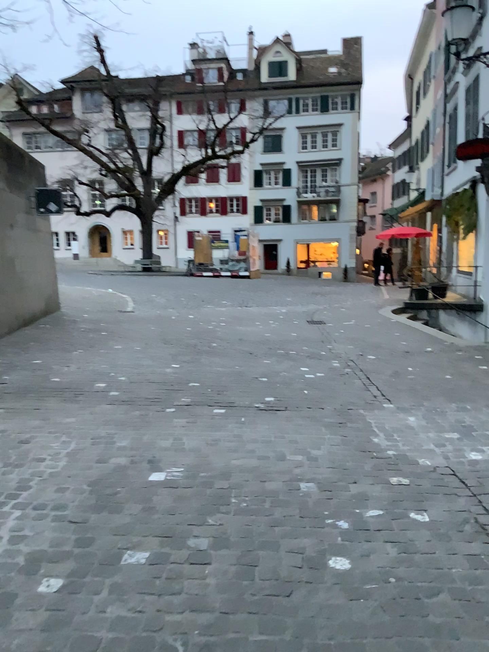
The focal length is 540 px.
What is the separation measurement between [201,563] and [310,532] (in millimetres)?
584

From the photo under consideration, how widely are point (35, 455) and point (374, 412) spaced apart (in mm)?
2695

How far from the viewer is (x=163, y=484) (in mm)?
3105

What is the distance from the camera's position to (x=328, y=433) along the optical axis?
407 cm

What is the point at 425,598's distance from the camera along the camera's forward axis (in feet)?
6.92

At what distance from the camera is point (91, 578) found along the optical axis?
2.19m

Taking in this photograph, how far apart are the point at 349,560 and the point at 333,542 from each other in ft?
0.51

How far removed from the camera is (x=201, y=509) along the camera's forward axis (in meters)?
2.81

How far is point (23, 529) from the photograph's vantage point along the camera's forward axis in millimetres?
2561

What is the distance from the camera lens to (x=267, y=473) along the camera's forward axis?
3.29 metres

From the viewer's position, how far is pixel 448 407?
4711 millimetres

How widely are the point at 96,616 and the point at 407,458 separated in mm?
2293

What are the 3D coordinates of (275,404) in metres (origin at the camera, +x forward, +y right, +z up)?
(4.78, 0.28, -0.76)

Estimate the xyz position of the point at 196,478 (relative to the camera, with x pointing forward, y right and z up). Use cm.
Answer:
(319, -28, -95)

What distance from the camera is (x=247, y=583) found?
2184 millimetres

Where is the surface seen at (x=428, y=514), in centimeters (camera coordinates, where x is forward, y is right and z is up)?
(281, 96, -102)
